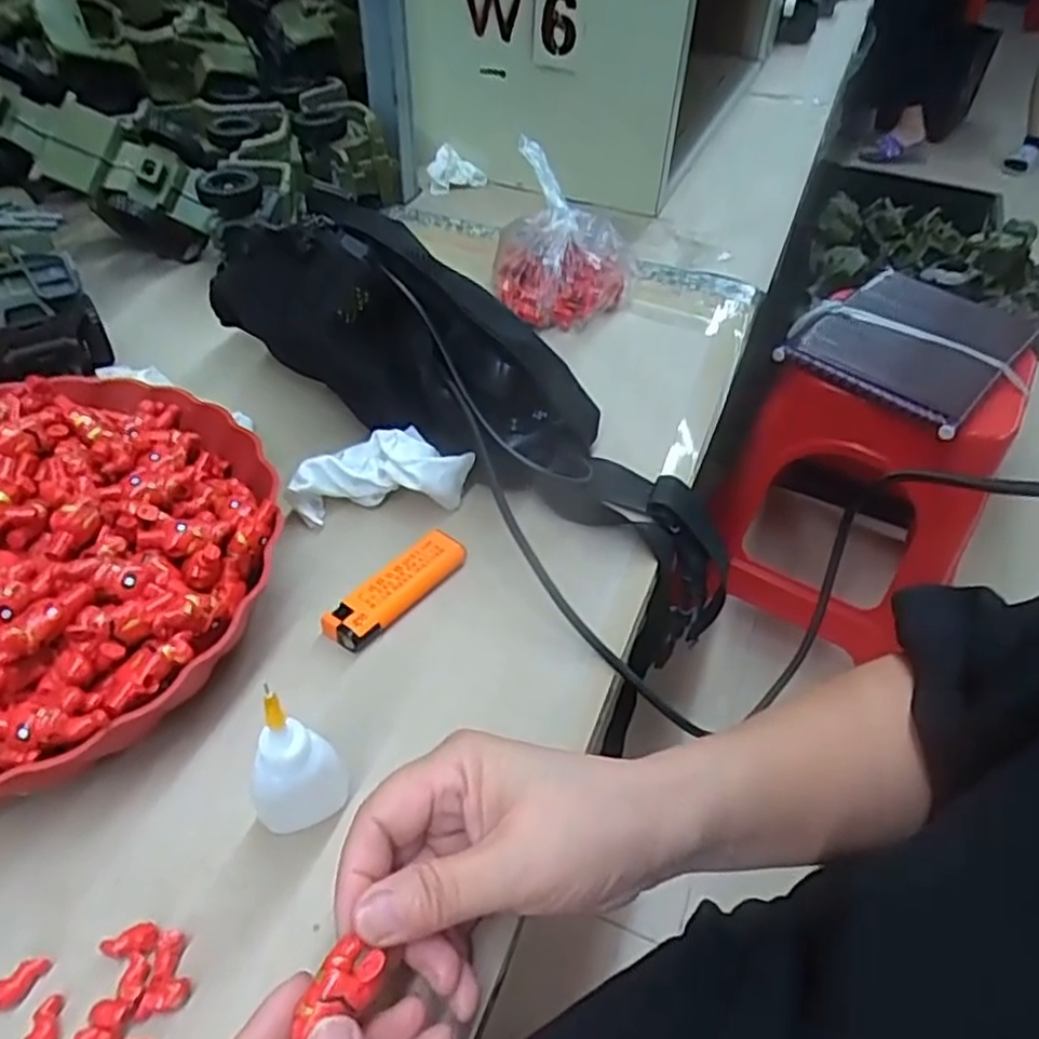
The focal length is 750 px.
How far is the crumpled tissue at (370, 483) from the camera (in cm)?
41.3
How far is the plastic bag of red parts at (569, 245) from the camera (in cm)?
57.5
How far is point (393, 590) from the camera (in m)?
0.368
